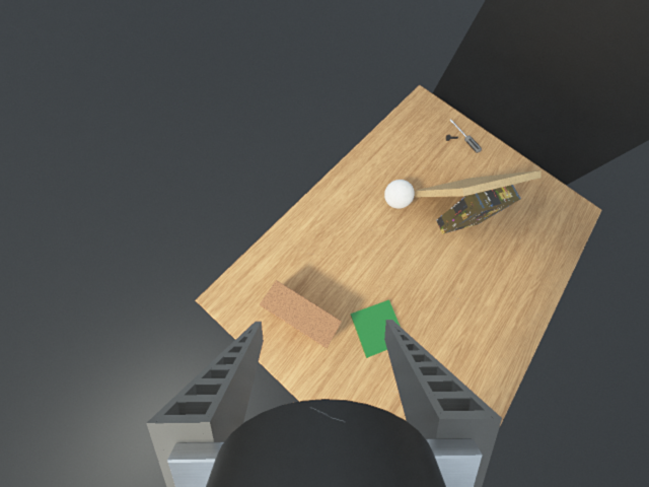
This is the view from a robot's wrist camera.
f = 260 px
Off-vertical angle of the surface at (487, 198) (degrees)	90
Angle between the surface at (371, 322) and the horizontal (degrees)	0
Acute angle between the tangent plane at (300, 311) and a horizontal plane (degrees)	0
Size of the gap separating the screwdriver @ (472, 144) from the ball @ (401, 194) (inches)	8.7
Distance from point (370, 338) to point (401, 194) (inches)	10.6
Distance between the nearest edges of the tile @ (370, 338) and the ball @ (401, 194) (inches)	7.1
